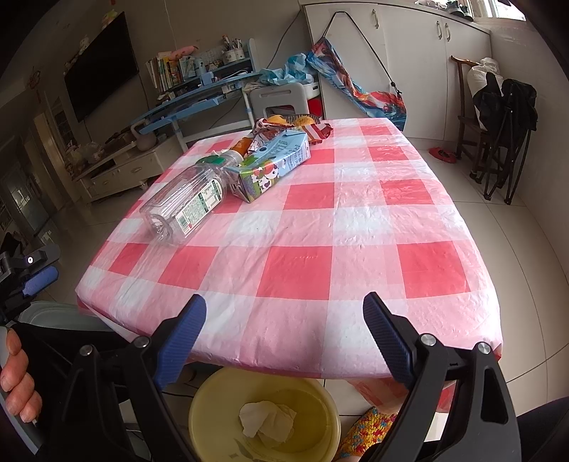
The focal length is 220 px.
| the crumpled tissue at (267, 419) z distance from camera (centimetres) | 33.9 |
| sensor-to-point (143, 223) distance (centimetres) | 28.4 |
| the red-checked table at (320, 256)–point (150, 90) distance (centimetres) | 195.6 |
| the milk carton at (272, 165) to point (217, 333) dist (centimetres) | 19.5 |
